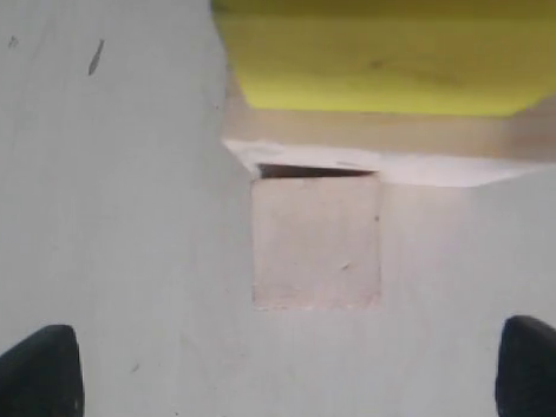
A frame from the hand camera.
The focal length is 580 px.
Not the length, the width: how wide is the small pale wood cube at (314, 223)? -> 0.038 meters
